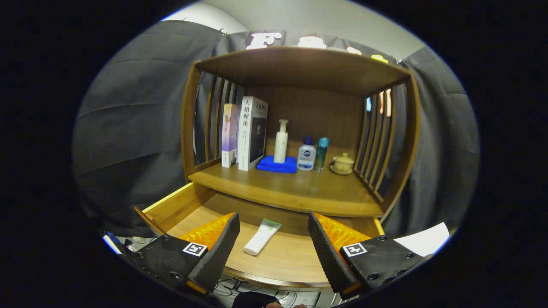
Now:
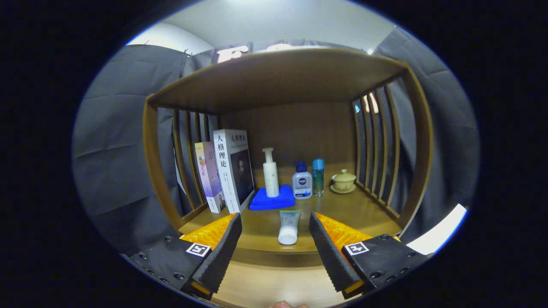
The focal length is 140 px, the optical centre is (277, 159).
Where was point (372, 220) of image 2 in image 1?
[360, 199]
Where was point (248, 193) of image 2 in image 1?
[258, 156]
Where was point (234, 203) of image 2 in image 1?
[245, 160]
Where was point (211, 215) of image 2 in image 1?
[221, 169]
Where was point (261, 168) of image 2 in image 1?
[274, 136]
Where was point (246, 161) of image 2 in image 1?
[263, 127]
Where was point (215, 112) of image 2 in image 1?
[244, 84]
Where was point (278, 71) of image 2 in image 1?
[307, 60]
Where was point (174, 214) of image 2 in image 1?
[190, 162]
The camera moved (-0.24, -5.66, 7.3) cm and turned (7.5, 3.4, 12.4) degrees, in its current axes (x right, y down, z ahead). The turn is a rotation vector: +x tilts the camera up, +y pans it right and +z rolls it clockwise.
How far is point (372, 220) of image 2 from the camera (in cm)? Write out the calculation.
Match in image 1: (360, 199)
Lens distortion: too large to triangulate
Estimated depth ≈ 24.7 cm
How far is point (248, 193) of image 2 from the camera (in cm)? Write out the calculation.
Match in image 1: (258, 156)
Lens distortion: too large to triangulate
Estimated depth ≈ 43.9 cm
